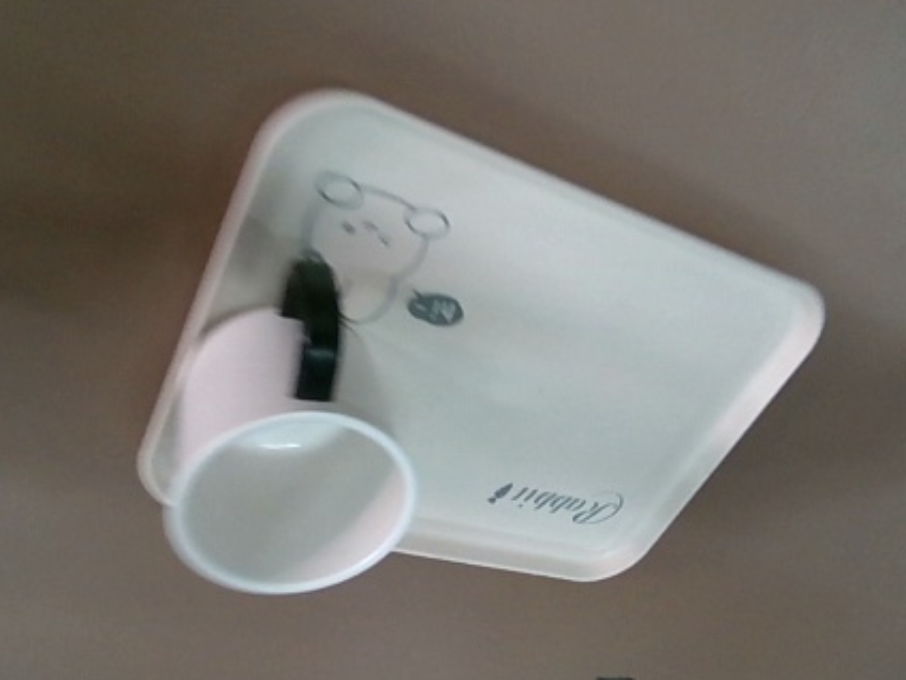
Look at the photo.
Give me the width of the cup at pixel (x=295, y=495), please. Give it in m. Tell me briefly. The real-world width of the cup at pixel (x=295, y=495) is close to 0.085 metres.
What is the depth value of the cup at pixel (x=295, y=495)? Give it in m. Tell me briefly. In this image, the depth of the cup at pixel (x=295, y=495) is roughly 0.384 metres.
